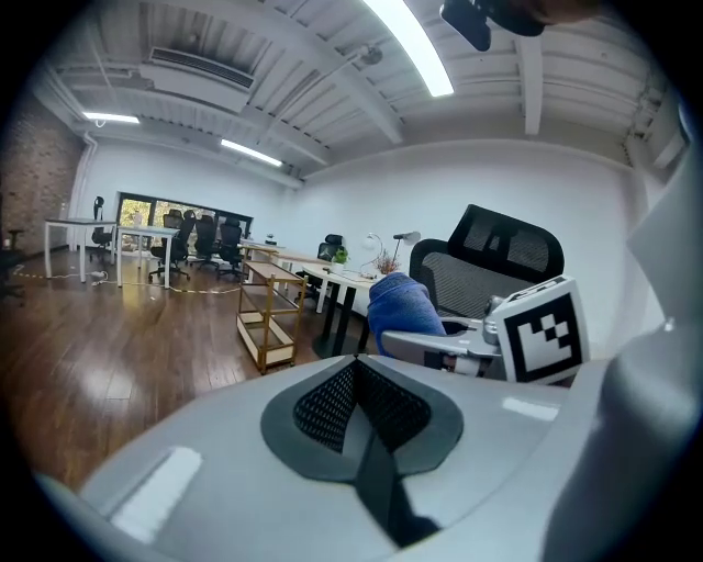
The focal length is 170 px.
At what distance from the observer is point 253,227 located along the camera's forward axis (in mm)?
3974

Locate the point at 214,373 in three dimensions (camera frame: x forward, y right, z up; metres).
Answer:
(0.802, -0.897, -0.643)

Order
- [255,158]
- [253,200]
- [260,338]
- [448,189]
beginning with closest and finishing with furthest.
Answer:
[260,338] < [448,189] < [255,158] < [253,200]

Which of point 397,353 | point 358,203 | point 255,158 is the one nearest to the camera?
point 397,353

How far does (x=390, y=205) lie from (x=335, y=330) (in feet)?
5.894

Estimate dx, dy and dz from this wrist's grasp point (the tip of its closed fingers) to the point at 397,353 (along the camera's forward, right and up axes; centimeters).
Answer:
(5.4, 4.0, -3.0)

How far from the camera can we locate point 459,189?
156.2cm

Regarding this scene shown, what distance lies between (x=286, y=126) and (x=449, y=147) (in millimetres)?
2708

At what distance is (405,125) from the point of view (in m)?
1.854

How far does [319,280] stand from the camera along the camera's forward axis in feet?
8.214

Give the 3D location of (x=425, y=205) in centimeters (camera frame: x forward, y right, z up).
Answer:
(183.8, 89.5, 85.5)

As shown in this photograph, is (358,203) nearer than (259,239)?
Yes

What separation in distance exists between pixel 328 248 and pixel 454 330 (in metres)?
2.712

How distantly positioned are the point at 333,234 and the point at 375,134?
189.4cm

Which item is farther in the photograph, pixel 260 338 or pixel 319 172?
pixel 319 172

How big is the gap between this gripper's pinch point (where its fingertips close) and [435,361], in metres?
0.075

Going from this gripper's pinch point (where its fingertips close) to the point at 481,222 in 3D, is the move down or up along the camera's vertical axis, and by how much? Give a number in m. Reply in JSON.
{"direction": "up", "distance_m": 0.198}

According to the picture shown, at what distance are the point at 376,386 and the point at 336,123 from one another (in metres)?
3.315

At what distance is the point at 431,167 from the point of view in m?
1.769

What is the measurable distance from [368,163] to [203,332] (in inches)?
123.92

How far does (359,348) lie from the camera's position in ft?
5.314

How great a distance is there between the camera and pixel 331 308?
5.454 feet

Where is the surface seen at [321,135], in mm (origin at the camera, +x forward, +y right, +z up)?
(2540, -580, 2642)

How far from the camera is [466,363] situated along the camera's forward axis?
11.2 cm

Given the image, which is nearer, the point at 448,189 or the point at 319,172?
the point at 448,189

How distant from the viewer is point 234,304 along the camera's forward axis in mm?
1838

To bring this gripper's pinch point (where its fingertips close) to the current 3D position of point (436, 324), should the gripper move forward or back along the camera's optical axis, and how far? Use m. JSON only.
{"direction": "forward", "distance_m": 0.057}
